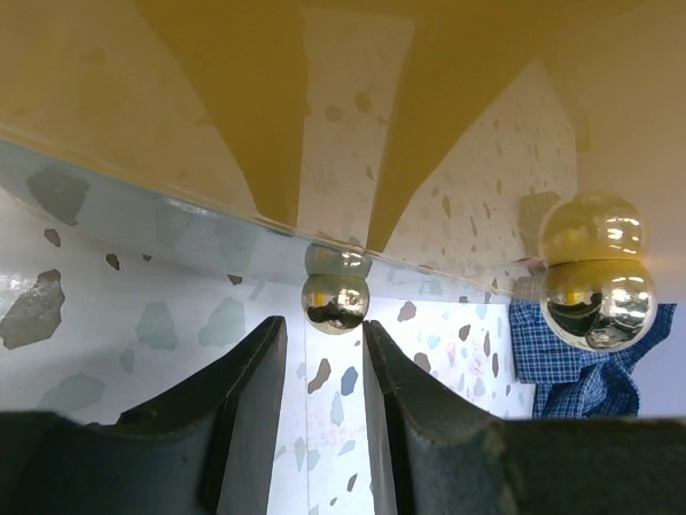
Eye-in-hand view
(1) Ranking the spot at (x=8, y=270) and the blue checked cloth at (x=576, y=368) by distance from the camera, which comes out farther?
(a) the spot at (x=8, y=270)
(b) the blue checked cloth at (x=576, y=368)
Solution: b
(2) I need to know if the spot at (x=334, y=441) is closer than 30 cm to the camera.
(a) Yes
(b) No
Solution: a
(3) What distance is the spot at (x=511, y=377) from the camera at?
(a) 20.5 cm
(b) 39.4 cm
Solution: b
(4) What is the depth value of the spot at (x=101, y=393)?
(a) 7.7 cm
(b) 14.8 cm
Solution: b
(5) Say whether the spot at (x=681, y=319) is located less than 100 cm from the camera that shot this.
(a) Yes
(b) No
Solution: a
(6) Looking at this photo, is the spot at (x=482, y=368) or the spot at (x=79, y=291) farther from where the picture was taken?
(a) the spot at (x=79, y=291)
(b) the spot at (x=482, y=368)
Solution: b
